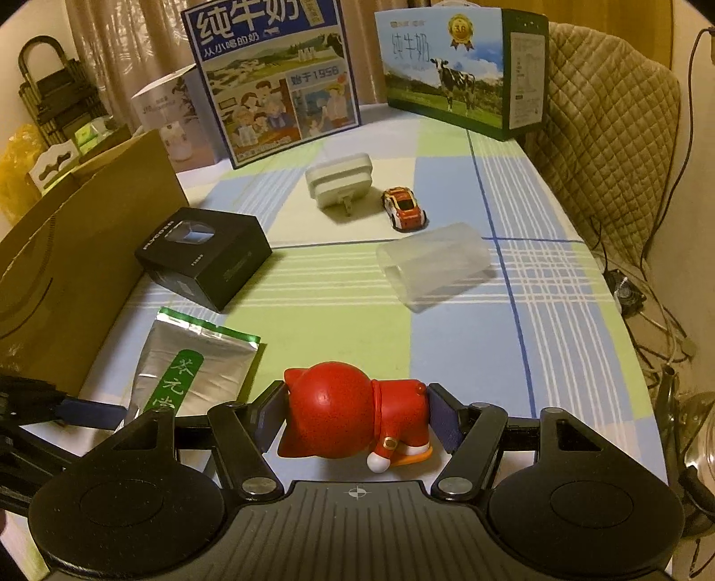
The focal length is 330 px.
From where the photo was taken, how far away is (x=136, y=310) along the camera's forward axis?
289mm

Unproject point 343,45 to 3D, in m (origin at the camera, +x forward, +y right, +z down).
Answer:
(0.394, -0.022, -0.403)

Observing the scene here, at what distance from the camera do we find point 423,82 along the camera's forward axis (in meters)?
0.456

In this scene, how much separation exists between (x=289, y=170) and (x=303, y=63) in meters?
0.176

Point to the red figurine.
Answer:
(344, 415)

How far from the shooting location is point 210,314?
0.267 m

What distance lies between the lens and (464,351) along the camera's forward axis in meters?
0.208

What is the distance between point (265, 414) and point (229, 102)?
1.540 ft

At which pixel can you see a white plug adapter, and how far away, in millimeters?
(339,183), 293 millimeters

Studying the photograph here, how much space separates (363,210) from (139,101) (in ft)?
1.566

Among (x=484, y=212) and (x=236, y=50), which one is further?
(x=236, y=50)

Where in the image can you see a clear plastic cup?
(433, 264)

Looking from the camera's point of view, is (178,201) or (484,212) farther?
(178,201)

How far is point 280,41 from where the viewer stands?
1.167 feet

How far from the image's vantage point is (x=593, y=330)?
0.642ft

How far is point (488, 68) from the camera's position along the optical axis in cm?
33.7

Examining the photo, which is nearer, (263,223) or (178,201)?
(263,223)

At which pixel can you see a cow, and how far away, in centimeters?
(450, 77), 40.3 centimeters

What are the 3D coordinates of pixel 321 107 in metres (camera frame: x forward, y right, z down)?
(0.457, -0.057, -0.318)

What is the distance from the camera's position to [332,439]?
116 mm

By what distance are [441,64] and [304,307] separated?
1.416 ft
